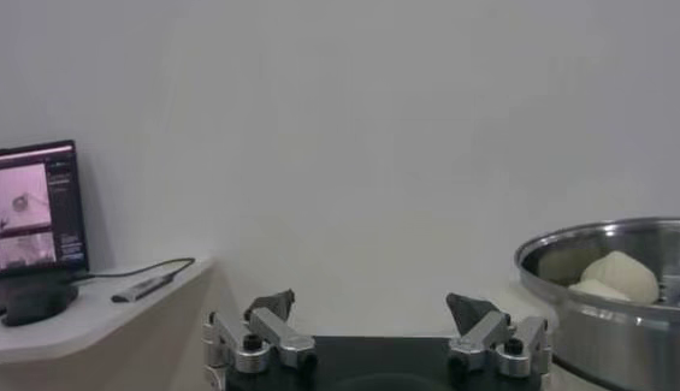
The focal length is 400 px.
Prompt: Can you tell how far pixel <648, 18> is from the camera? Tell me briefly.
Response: Roughly 63.4 cm.

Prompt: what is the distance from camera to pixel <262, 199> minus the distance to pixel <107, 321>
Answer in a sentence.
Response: That's about 26.8 cm.

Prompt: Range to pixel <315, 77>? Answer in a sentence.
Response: I'd estimate 71.7 cm.

